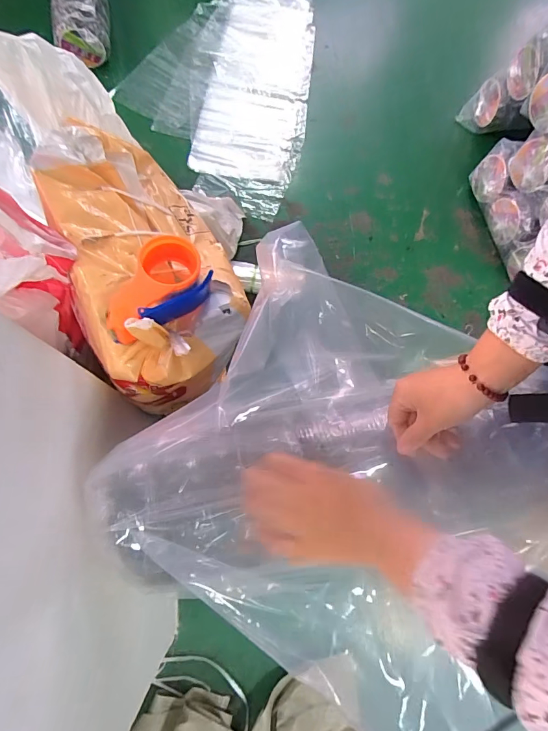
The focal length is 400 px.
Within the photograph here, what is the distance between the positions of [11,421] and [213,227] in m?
0.683

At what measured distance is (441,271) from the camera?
54.02 inches

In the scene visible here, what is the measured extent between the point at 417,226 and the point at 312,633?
1.330 metres

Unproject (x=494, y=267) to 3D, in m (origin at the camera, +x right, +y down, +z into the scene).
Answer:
(0.758, -0.338, 1.369)

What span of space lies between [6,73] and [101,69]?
2.953ft

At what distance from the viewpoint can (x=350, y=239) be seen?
53.13 inches

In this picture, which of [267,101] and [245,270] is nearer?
[245,270]

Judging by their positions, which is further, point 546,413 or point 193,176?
point 193,176

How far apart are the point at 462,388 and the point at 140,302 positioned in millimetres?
378

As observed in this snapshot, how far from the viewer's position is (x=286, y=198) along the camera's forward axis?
140.8cm

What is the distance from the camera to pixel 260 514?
338 millimetres

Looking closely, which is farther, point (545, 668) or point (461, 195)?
point (461, 195)

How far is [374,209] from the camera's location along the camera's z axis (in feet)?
4.651

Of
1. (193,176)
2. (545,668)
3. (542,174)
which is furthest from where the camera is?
(193,176)

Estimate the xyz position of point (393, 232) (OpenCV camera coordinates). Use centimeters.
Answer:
(40.8, -45.5, 136.4)

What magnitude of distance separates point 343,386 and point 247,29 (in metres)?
1.979

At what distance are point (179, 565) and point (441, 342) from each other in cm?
37.2

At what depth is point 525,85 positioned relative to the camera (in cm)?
132.4

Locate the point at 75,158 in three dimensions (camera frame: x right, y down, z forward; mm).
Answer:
(-288, -301, 577)

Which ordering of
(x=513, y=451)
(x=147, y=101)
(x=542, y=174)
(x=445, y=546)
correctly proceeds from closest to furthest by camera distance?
(x=445, y=546) < (x=513, y=451) < (x=542, y=174) < (x=147, y=101)

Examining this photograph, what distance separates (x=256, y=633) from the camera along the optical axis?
0.377m

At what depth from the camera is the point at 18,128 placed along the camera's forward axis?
49.68 inches

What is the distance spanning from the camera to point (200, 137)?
149.8 cm
